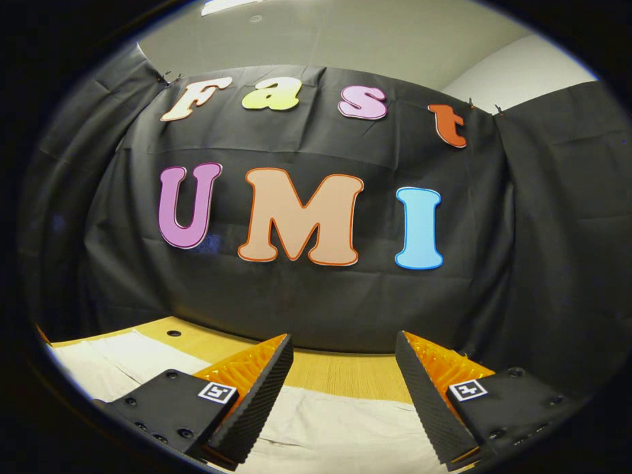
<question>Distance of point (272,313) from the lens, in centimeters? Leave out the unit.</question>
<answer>61.1</answer>
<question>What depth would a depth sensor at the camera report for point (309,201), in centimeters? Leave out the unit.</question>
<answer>59.2</answer>
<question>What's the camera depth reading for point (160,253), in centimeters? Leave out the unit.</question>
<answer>61.2</answer>
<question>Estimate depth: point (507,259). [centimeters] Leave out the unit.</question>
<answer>62.0</answer>
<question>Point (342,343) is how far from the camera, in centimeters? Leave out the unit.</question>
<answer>60.7</answer>
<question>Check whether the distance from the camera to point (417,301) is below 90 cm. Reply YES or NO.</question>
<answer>YES</answer>
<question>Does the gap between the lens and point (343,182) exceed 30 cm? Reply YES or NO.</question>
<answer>YES</answer>
